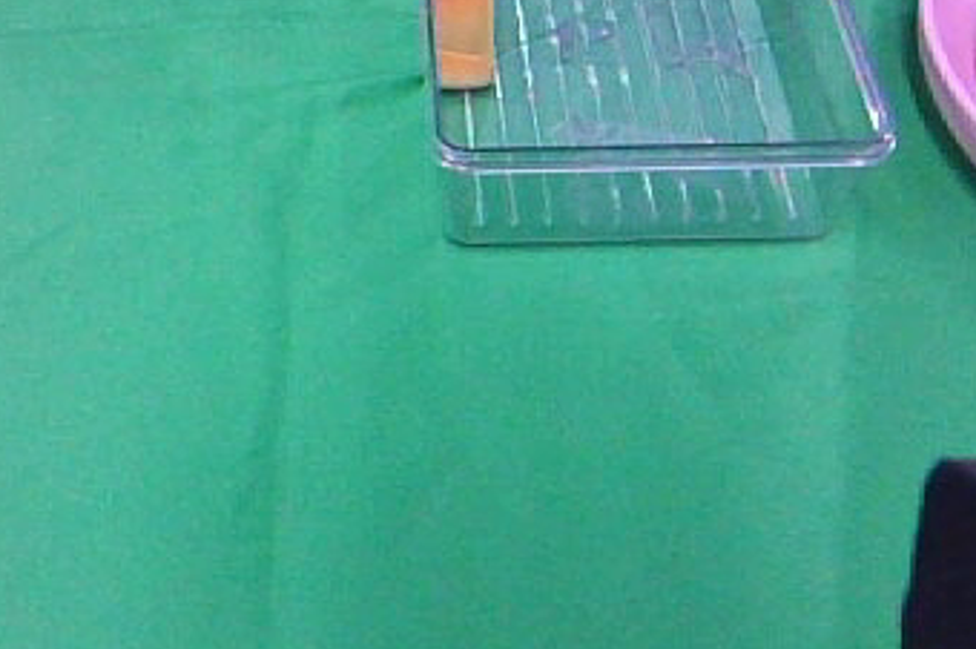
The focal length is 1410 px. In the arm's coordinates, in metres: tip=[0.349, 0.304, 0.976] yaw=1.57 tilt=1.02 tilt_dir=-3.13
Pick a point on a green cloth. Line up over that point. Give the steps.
Green cloth: at (288, 567)
Going straight down, the gripper lands: below the picture
Error right in the picture ≈ -0.013 m
Error up in the picture ≈ 0.104 m
Picture right, in the arm's axes = (cos(yaw), sin(yaw)) = (cos(1.57), sin(1.57)) = (0.001, 1.000)
Picture up, in the arm's axes = (-sin(yaw), cos(yaw)) = (-1.000, 0.001)
Move = error right × picture right + error up × picture up = -0.013 × (0.001, 1.000) + 0.104 × (-1.000, 0.001) = (-0.104, -0.013) m
Goal = tip + move = (0.349, 0.304) + (-0.104, -0.013) = (0.245, 0.291) m
Length of the move = √((-0.104)² + (-0.013)²) = 0.105 m
Already lined up (within 0.02 m)? 0.105 ≥ 0.02, so no
